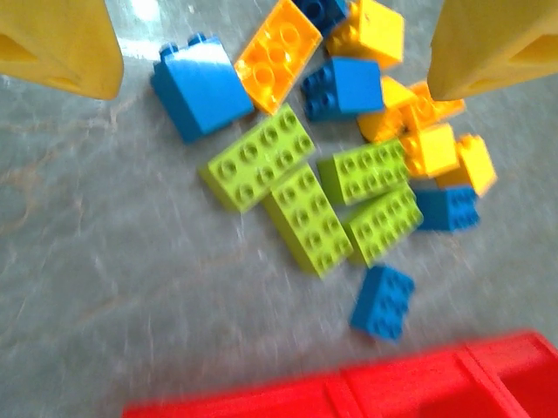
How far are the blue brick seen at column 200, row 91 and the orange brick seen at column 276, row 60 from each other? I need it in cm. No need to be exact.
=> 6 cm.
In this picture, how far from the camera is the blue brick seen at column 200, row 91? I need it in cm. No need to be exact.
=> 16 cm.
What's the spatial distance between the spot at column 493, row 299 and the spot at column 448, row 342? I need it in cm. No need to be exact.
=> 8 cm.
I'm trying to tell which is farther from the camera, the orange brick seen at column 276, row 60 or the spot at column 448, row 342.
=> The spot at column 448, row 342.
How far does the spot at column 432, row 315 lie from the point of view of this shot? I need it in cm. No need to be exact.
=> 29 cm.
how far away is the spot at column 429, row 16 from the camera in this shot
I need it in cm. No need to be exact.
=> 29 cm.
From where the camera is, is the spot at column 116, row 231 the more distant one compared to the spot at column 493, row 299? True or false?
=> False.
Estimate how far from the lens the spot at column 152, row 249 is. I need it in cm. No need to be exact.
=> 18 cm.
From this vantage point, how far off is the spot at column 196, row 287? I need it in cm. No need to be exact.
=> 19 cm.
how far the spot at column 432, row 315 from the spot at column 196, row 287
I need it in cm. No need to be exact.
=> 21 cm.
